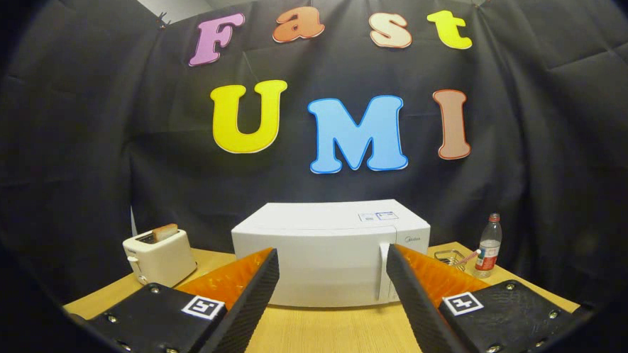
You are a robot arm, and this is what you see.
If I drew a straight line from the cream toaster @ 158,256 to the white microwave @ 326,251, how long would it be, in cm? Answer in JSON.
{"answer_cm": 43.0}

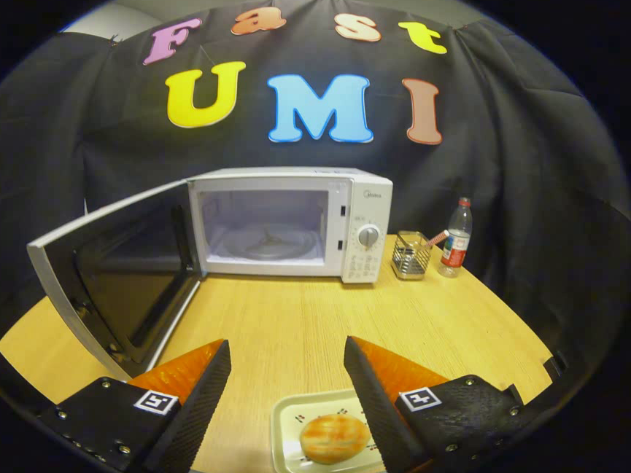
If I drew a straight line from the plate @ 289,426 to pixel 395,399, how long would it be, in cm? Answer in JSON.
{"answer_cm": 20.1}

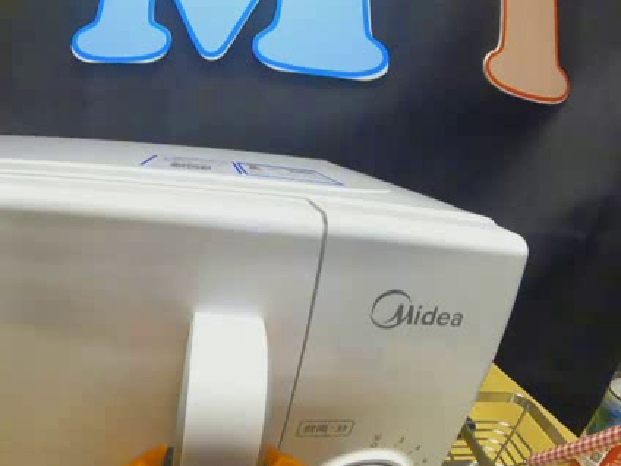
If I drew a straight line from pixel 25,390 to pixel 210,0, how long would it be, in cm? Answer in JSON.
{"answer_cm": 47.3}

